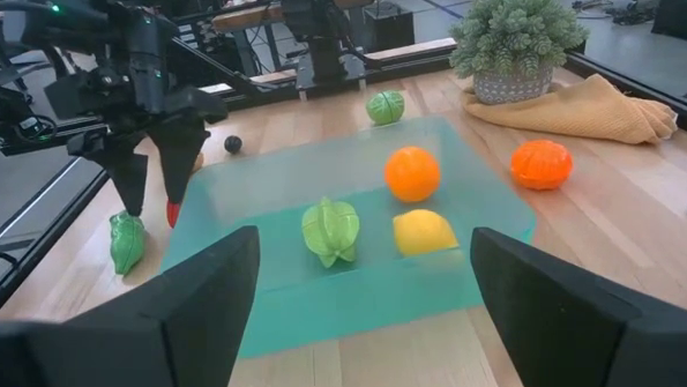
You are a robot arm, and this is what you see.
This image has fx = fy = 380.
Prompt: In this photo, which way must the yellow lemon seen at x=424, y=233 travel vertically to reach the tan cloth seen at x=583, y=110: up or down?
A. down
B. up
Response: B.

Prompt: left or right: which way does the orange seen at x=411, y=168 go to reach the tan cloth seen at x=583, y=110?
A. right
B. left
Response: A.

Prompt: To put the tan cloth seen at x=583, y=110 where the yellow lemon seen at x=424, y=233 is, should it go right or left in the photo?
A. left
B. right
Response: A.

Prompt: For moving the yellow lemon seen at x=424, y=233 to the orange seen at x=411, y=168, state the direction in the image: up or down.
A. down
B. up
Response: B.

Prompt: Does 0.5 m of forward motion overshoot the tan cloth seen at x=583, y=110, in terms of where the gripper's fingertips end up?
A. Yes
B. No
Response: A.

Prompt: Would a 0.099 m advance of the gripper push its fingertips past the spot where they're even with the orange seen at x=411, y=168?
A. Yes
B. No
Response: B.

